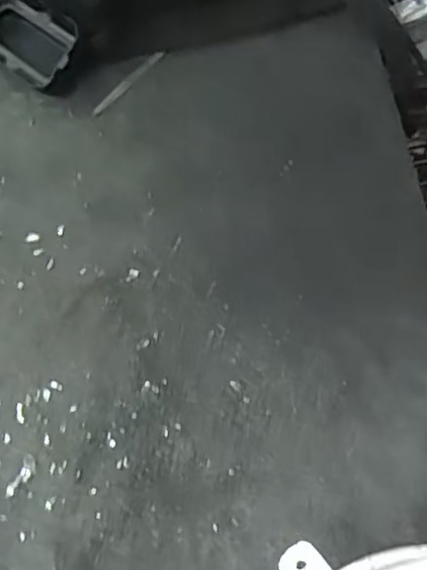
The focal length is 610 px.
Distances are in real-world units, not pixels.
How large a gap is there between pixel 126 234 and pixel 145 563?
0.630ft

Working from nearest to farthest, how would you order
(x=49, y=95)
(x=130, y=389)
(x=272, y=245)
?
1. (x=130, y=389)
2. (x=272, y=245)
3. (x=49, y=95)

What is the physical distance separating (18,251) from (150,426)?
0.141 metres

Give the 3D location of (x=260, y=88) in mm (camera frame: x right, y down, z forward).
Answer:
(34, -140, 452)

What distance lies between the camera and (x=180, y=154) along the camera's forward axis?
41.6cm

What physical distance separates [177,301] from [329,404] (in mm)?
105

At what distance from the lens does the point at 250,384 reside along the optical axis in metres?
0.326

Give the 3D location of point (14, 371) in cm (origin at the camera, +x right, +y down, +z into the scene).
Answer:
(-10.9, 4.7, 33.7)

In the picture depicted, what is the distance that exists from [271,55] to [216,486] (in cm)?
32.2

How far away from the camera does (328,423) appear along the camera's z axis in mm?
312

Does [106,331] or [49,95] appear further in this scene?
[49,95]

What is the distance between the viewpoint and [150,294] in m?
0.360

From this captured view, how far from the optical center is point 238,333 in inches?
13.49

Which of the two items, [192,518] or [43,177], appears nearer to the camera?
[192,518]

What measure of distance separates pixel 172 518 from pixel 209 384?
2.87 inches

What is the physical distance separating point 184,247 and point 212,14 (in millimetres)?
210

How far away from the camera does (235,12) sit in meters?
0.483

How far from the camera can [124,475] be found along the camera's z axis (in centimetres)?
30.2

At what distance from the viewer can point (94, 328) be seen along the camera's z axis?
0.349m

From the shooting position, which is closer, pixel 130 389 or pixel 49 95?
pixel 130 389

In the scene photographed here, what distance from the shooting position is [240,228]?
386mm

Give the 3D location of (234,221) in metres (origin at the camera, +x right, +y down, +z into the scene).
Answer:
(0.013, -0.040, 0.390)

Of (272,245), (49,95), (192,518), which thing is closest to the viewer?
(192,518)
